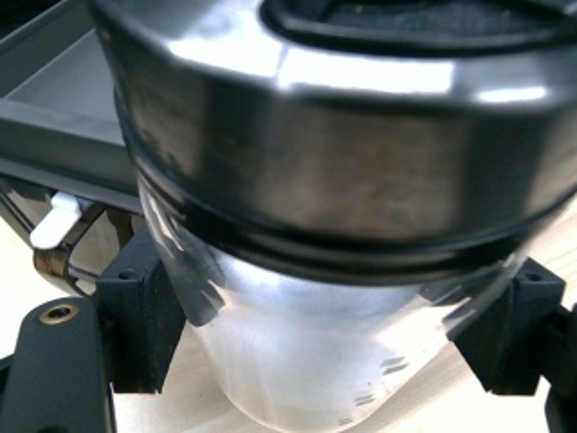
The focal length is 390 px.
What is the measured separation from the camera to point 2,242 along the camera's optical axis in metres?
0.283

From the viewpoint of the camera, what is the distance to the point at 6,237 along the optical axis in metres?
0.287

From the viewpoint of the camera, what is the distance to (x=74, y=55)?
0.661 feet

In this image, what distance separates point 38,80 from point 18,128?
0.075 meters

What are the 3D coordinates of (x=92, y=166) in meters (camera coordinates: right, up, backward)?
(-0.057, 0.014, -0.111)

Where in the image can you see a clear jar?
[316, 359]

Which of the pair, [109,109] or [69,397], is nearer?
[69,397]

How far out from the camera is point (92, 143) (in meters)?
0.111

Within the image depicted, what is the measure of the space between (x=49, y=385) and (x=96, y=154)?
76mm

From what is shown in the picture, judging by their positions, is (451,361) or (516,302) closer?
(516,302)

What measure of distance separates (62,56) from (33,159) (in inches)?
3.56

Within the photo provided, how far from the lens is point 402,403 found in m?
0.203

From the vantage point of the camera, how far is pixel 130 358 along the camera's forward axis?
74mm

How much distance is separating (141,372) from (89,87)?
158mm

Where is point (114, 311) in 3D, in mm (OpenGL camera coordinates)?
(-33, -18, -72)

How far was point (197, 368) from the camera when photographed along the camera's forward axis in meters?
0.214

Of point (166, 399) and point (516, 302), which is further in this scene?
point (166, 399)

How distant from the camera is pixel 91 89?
183 millimetres
